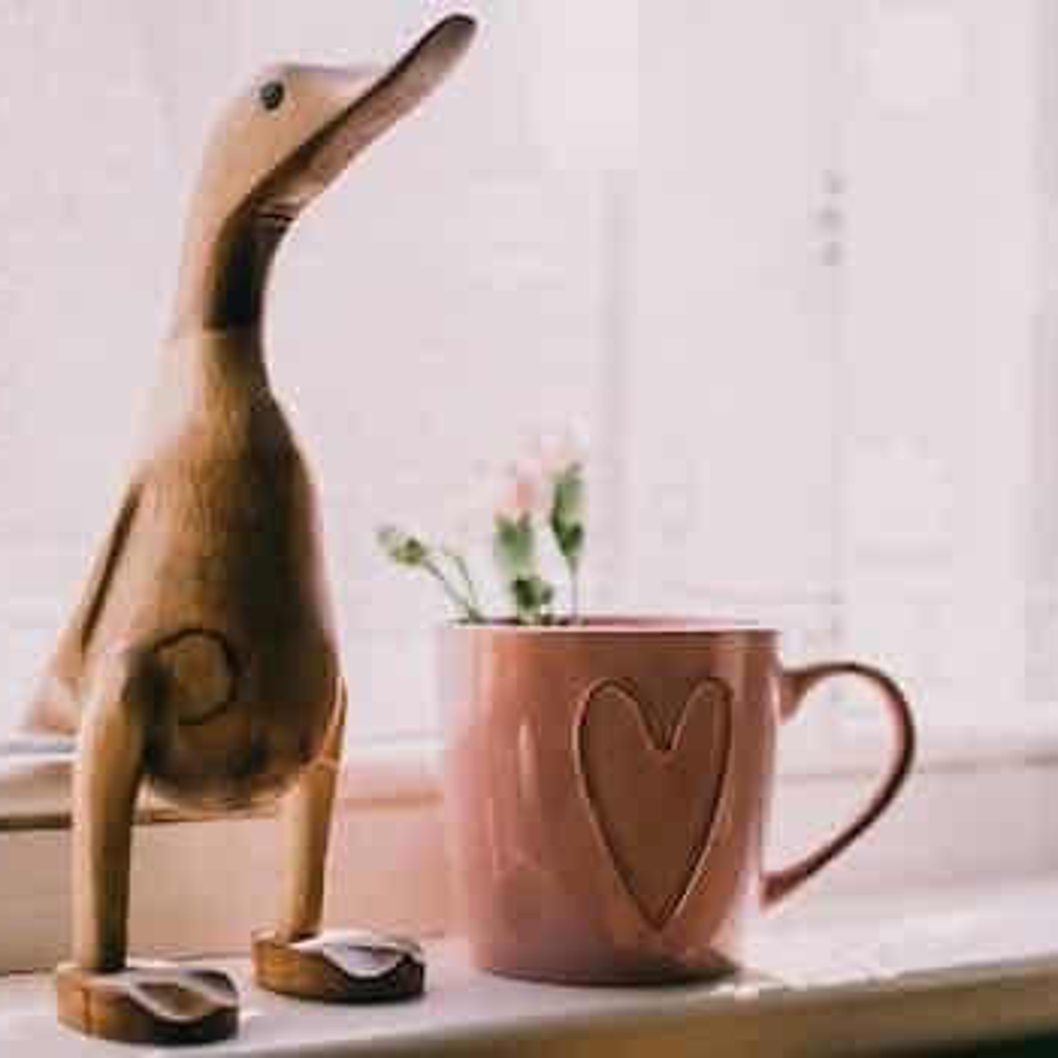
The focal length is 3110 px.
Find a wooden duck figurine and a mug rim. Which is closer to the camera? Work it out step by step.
Wooden duck figurine: pixel (228, 587), depth ≈ 73.9 cm
Mug rim: pixel (618, 627), depth ≈ 84.5 cm
Comparison: 73.9 < 84.5
Closer: wooden duck figurine
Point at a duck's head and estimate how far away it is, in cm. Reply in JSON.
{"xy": [291, 164], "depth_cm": 74.6}
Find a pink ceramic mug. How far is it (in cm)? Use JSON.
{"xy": [621, 793], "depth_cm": 79.5}
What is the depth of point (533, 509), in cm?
83.6
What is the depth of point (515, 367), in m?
0.90
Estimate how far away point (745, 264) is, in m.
0.94
